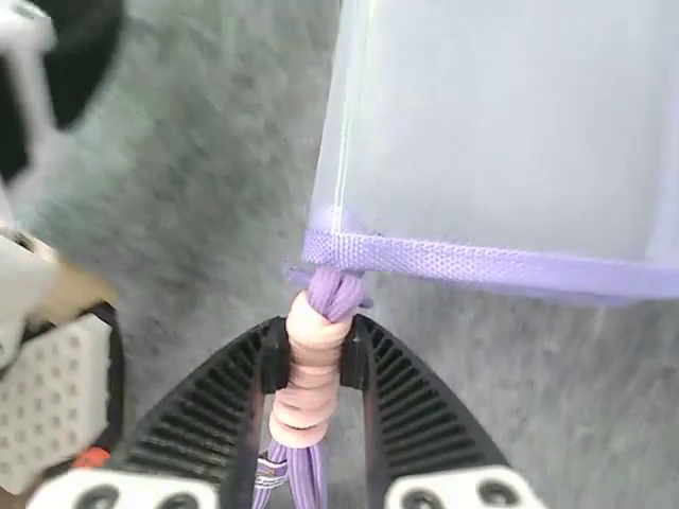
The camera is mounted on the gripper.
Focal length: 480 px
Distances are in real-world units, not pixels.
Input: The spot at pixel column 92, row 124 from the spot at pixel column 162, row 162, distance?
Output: 33 millimetres
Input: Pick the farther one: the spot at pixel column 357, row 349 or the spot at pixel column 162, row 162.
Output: The spot at pixel column 162, row 162
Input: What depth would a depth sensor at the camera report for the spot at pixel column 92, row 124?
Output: 201 millimetres
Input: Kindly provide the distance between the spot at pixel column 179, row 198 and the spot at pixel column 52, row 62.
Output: 89 millimetres
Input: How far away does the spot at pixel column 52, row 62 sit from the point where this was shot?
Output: 116 millimetres
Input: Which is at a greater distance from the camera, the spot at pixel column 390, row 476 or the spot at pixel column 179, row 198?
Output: The spot at pixel column 179, row 198
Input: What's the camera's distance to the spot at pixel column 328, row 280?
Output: 124 millimetres
